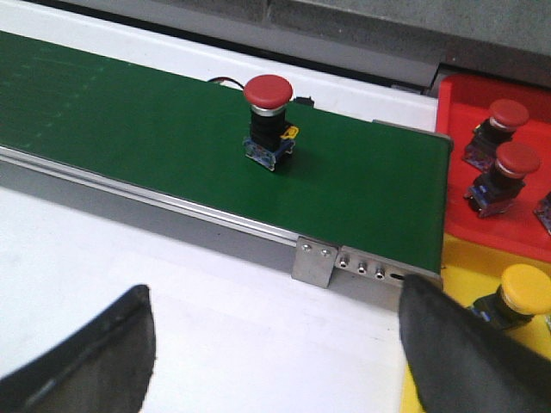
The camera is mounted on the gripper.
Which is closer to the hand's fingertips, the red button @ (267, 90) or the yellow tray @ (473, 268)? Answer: the red button
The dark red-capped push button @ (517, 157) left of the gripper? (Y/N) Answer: N
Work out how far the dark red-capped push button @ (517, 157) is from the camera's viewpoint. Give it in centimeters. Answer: 38.3 cm
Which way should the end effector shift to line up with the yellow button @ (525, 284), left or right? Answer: right
